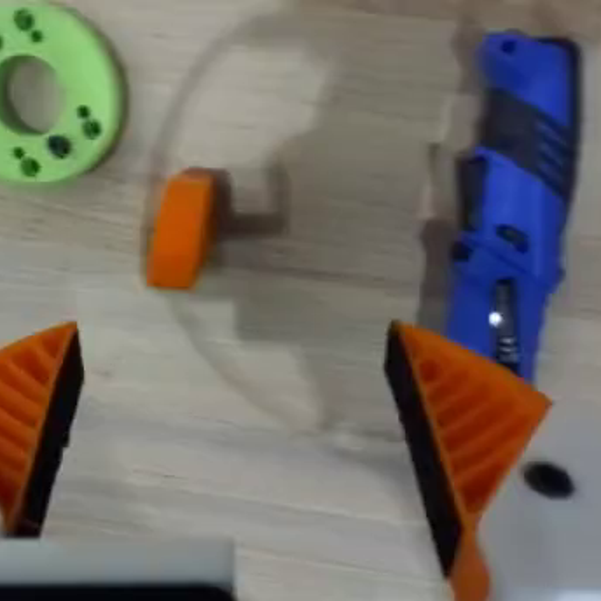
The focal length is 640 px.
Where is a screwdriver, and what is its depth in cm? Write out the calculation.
Location: (514, 194)
Edges: (458, 196), (568, 212)
Apparent size = √((568 − 458)² + (212 − 196)²) = 111 px
Real size ≈ 4.9 cm
Depth = focal length × real size / apparent size = 640 × 4.9 / 111 = 28.3 cm
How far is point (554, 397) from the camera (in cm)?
36.0
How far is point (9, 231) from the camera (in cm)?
35.4
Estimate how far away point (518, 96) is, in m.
0.284
